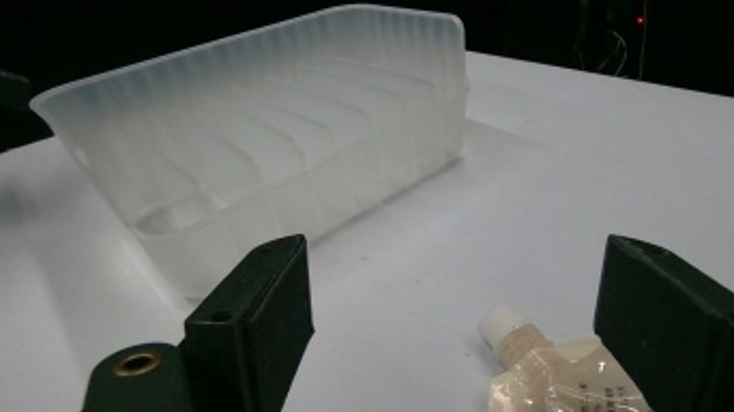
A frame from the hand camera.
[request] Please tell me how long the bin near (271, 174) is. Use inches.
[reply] 10 in
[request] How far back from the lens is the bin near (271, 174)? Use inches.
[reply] 9 in
